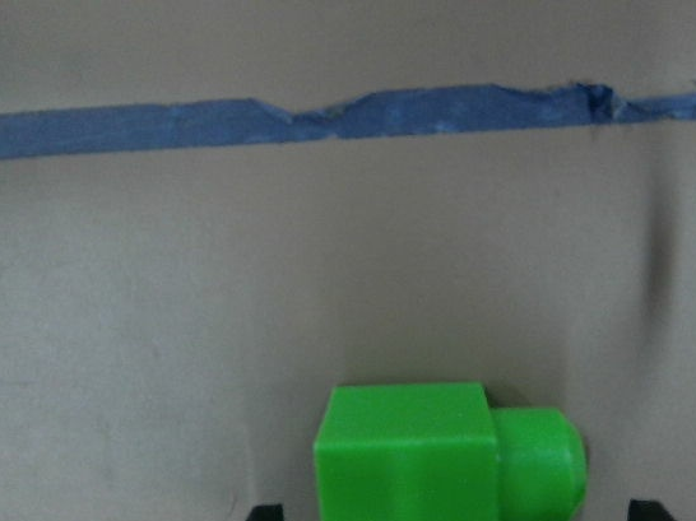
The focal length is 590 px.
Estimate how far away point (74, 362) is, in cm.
15.1
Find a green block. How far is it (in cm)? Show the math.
Position in the image: (434, 478)
Opposite edges: (319, 497), (581, 497)
Apparent span = 581 - 319 = 262 px
True span ≈ 5.8 cm
Depth = focal length · true span / apparent span = 590 · 5.8 / 262 = 13.1 cm
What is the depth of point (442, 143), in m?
0.136
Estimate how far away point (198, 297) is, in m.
0.146
